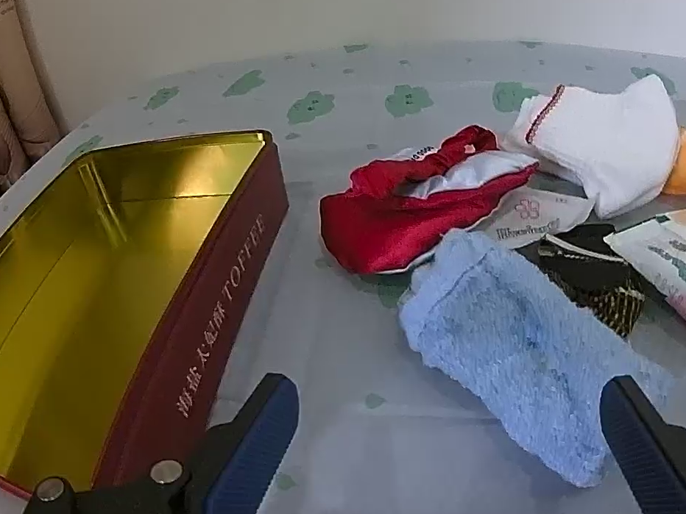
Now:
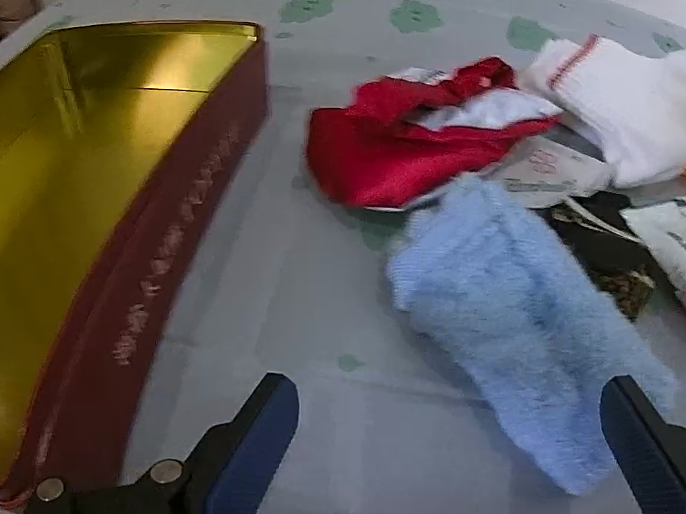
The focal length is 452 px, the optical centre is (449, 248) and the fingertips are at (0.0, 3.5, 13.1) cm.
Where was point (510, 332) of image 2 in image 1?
[504, 354]
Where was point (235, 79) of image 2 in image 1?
[254, 179]
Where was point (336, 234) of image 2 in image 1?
[357, 300]
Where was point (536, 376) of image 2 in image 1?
[529, 386]
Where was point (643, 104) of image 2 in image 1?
[610, 138]
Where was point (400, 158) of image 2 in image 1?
[400, 226]
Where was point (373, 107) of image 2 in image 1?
[367, 187]
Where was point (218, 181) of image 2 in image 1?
[251, 268]
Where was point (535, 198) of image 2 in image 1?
[521, 240]
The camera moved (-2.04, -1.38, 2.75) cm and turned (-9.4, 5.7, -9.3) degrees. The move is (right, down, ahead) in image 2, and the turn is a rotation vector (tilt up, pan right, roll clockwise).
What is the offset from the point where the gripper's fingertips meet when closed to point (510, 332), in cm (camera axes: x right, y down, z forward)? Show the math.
In image 1: (504, 354)
Lens distortion: small
Corrected for the turn = (504, 354) rotated by (9.4, -5.7, 9.3) degrees = (447, 282)
Disparity in x = 447 - 510 = -63 px
Pixels from centre = 447 - 449 = -2 px
Depth = (focal length * move right - pixels from centre * move ahead) / disparity = (452 * (-2.04) - (-2) * 2.75) / (-63) = (-922.08 - (-5.5)) / (-63) = -916.58 / (-63) = 14.5 cm
Right of the camera = (x - centre x) * depth / focal length = (510 - 449) * 14.5 / 452 = 2.0 cm
Down from the camera = (y - centre y) * depth / focal length = (332 - 248) * 14.5 / 452 = 2.7 cm
From the fingertips = (right, down, depth) - fingertips = (2.0, 2.7, 14.5) - (0.0, 3.5, 13.1) = (2.0, -0.8, 1.4) cm
Would closing now pinch that exact spot? no
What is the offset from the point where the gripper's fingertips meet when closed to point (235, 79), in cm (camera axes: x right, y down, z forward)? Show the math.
In image 1: (254, 179)
Lens distortion: too large to triangulate
Estimated depth ~ 17.7 cm
Right of the camera ~ -9.6 cm
Down from the camera ~ -7.6 cm
From the fingertips = (right, down, depth) - fingertips = (-9.6, -7.6, 17.7) - (0.0, 3.5, 13.1) = (-9.6, -11.1, 4.6) cm
Would closing now pinch that exact spot? no
